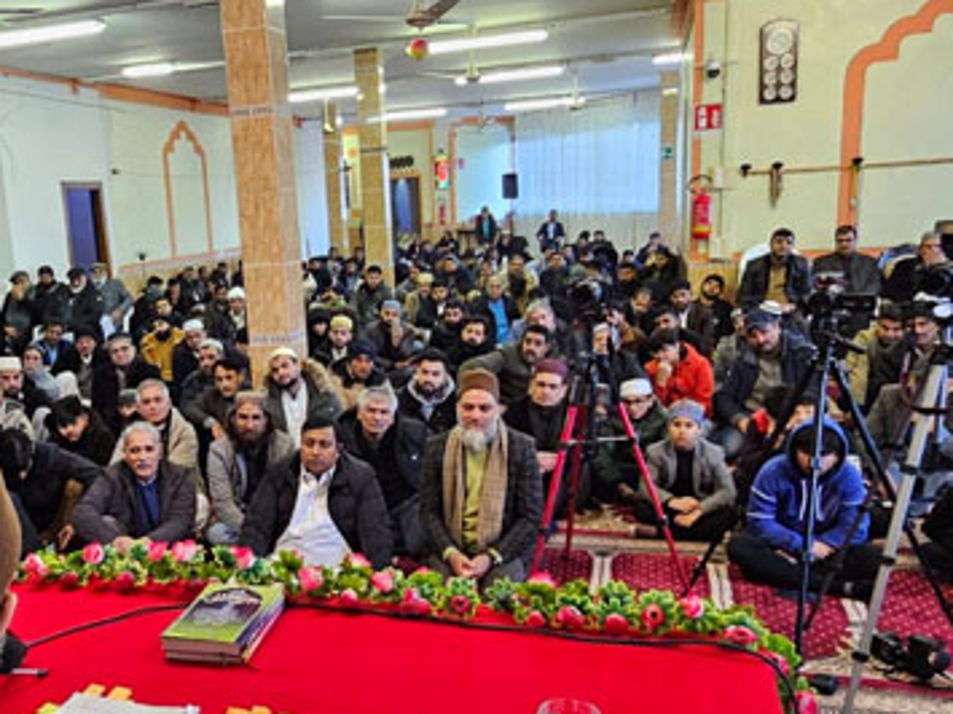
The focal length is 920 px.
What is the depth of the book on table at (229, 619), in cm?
193.6
